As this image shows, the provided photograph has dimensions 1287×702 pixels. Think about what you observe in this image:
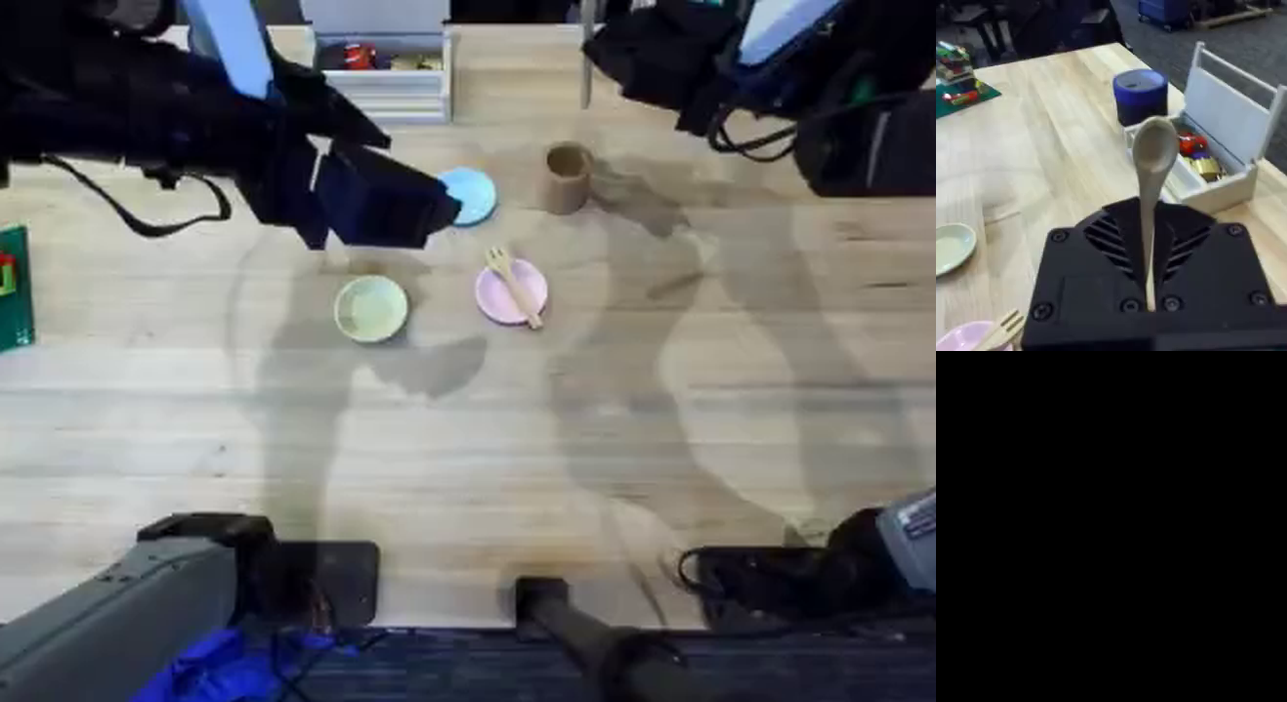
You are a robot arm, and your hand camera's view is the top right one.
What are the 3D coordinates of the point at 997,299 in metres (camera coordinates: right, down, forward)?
(-0.118, 0.129, 0.384)

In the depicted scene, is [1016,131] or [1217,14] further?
[1217,14]

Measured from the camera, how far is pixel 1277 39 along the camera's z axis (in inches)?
133.11

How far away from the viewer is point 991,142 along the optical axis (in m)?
0.637

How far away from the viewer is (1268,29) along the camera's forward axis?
361.1 cm

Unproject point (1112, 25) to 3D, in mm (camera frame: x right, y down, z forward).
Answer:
(8, -692, 1630)

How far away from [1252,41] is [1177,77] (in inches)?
43.82

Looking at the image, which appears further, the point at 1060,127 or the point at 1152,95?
the point at 1060,127

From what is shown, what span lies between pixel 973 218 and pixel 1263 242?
1.204ft

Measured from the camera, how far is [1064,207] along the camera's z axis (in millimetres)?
486

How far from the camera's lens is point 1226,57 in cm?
312.6

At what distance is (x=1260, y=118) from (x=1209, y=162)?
0.333 feet

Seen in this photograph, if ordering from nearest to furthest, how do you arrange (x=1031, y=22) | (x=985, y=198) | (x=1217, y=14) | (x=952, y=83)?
(x=985, y=198)
(x=952, y=83)
(x=1031, y=22)
(x=1217, y=14)

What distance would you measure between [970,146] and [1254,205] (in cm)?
46.9

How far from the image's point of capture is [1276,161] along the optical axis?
190.0 cm

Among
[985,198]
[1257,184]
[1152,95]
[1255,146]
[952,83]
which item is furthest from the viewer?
[952,83]

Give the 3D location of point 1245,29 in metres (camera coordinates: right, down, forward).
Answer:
(1.429, -1.559, 3.665)

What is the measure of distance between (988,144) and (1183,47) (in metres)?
3.174

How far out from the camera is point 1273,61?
2.978 metres

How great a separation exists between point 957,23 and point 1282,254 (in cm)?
171.6

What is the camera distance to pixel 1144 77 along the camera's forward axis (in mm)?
646

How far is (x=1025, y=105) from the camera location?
0.740 meters

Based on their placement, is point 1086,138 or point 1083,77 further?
point 1083,77
